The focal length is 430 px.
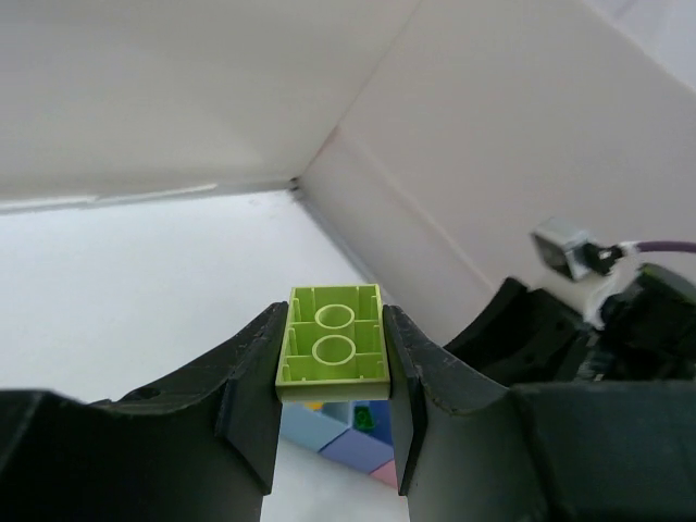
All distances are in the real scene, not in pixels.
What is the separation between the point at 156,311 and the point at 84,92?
253 millimetres

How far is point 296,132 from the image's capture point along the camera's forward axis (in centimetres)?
79.6

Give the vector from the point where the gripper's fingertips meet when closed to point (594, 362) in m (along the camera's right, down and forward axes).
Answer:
(0.189, 0.056, 0.169)

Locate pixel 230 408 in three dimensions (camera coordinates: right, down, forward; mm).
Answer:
(-23, 26, 80)

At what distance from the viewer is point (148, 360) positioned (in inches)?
18.08

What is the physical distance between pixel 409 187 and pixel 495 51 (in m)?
0.27

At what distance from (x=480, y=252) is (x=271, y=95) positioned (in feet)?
1.46

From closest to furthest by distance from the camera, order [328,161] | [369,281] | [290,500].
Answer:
[290,500]
[369,281]
[328,161]

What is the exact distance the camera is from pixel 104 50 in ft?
1.43

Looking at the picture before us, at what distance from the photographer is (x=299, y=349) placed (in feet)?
0.43

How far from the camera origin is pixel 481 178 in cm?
74.1

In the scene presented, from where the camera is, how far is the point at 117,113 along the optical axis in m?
0.51

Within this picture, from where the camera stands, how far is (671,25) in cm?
163.3

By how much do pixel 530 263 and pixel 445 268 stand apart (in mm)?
153

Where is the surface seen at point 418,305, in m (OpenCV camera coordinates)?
(0.135, 0.076, 0.857)

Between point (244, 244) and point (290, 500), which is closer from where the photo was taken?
point (290, 500)

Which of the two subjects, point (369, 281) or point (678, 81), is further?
point (369, 281)

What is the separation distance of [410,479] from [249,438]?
0.118 feet

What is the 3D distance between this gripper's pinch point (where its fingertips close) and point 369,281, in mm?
698

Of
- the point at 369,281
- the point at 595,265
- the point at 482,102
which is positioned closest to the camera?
the point at 595,265

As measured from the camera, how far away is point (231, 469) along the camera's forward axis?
8.1cm

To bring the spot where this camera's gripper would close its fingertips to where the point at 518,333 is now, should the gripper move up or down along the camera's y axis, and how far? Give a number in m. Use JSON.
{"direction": "down", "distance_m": 0.038}

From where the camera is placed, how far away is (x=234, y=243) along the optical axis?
2.186ft

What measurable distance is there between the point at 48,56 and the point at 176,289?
0.913ft

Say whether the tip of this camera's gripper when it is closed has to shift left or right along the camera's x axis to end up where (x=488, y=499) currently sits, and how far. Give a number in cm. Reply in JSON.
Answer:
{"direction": "right", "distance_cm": 2.1}

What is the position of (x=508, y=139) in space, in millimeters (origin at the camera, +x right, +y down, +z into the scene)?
(261, -211, 702)

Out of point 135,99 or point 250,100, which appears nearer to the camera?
point 135,99
